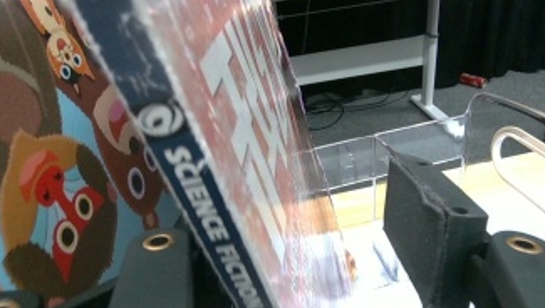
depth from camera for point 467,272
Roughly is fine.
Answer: Relative to the camera, point 467,272 sits at a depth of 0.07 metres.
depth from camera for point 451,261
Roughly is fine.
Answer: Relative to the camera, point 451,261 sits at a depth of 0.07 metres.
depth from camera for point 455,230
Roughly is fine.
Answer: Relative to the camera, point 455,230 sits at a depth of 0.07 metres.
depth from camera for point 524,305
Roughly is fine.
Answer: Relative to the camera, point 524,305 sits at a depth of 0.05 metres.
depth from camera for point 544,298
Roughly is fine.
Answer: Relative to the camera, point 544,298 sits at a depth of 0.05 metres.
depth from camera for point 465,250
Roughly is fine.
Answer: Relative to the camera, point 465,250 sits at a depth of 0.07 metres.
